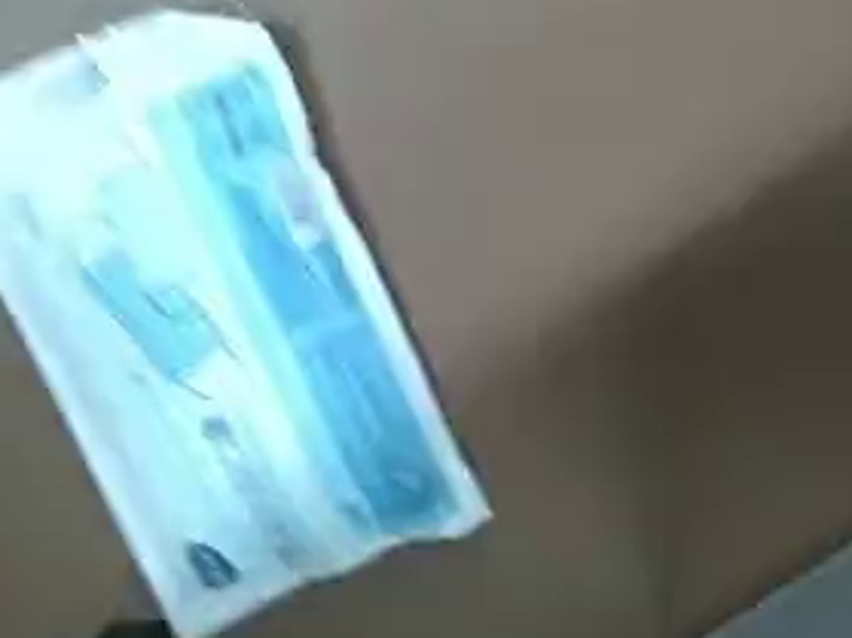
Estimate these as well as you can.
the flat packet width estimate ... 14.5 cm
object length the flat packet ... 24.4 cm
